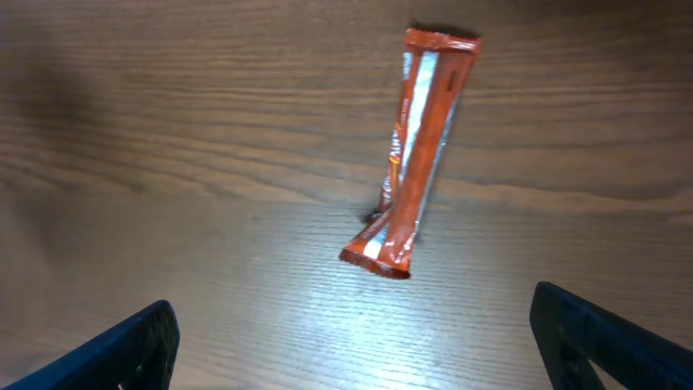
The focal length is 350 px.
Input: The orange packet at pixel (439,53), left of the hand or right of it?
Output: right
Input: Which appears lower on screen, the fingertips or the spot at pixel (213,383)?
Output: the spot at pixel (213,383)
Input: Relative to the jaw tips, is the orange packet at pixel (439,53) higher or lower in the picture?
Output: higher
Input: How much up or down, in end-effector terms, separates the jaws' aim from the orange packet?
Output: up: 59 mm
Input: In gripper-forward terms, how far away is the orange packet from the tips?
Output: around 181 mm
